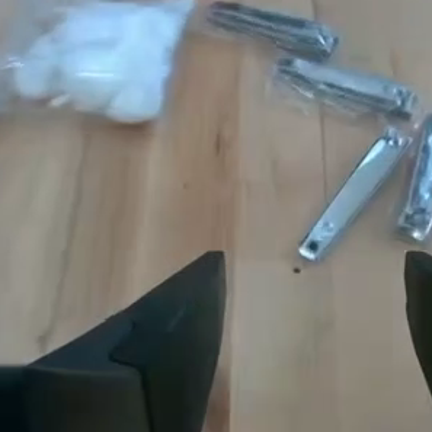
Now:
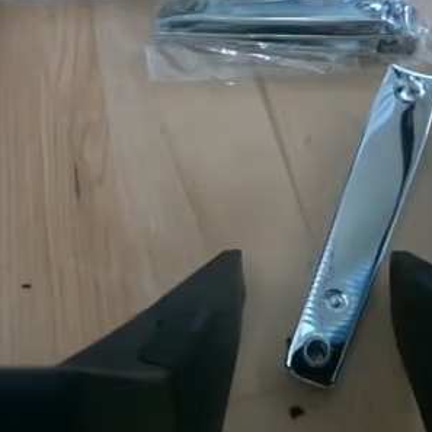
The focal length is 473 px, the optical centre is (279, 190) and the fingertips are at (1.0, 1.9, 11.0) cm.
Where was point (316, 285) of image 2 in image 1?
[321, 219]
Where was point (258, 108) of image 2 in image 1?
[317, 129]
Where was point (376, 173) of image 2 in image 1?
[365, 177]
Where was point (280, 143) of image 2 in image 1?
[323, 149]
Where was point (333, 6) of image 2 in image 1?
[371, 84]
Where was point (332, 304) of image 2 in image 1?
[326, 229]
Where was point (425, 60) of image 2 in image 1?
[412, 125]
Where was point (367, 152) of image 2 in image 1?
[364, 165]
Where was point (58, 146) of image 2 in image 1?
[212, 122]
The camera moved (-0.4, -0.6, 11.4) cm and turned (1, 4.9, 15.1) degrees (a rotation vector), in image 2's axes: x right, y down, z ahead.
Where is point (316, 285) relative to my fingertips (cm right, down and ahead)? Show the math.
Match in image 1: (321, 219)
Lens distortion: small
Corrected for the turn = (321, 219) rotated by (-1, -4.9, -15.1) degrees = (288, 220)
Disparity in y = 220 - 285 = -65 px
Pixels from centre = 220 - 190 = 30 px
Depth = (focal length * move down - pixels from centre * move ahead) / disparity = (473 * (-0.6) - 30 * 11.4) / (-65) = (-283.8 - 342) / (-65) = -625.8 / (-65) = 9.6 cm
Right of the camera = (x - centre x) * depth / focal length = (316 - 279) * 9.6 / 473 = 0.8 cm
Down from the camera = (y - centre y) * depth / focal length = (285 - 190) * 9.6 / 473 = 1.9 cm
From the fingertips = (right, down, depth) - fingertips = (0.8, 1.9, 9.6) - (1.0, 1.9, 11.0) = (-0.2, 0.0, -1.4) cm
Is that point where the fingertips would close? yes
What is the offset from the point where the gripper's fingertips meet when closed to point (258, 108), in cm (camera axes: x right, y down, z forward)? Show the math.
Match in image 1: (317, 129)
Lens distortion: small
Corrected for the turn = (317, 129) rotated by (-1, -4.9, -15.1) degrees = (261, 135)
Disparity in y = 135 - 108 = 27 px
Pixels from centre = 135 - 190 = -55 px
Depth = (focal length * move down - pixels from centre * move ahead) / disparity = (473 * (-0.6) - (-55) * 11.4) / 27 = (-283.8 - (-627)) / 27 = 343.2 / 27 = 12.7 cm
Right of the camera = (x - centre x) * depth / focal length = (258 - 279) * 12.7 / 473 = -0.6 cm
Down from the camera = (y - centre y) * depth / focal length = (108 - 190) * 12.7 / 473 = -2.2 cm
From the fingertips = (right, down, depth) - fingertips = (-0.6, -2.2, 12.7) - (1.0, 1.9, 11.0) = (-1.6, -4.1, 1.7) cm
Is that point where the fingertips would close? no
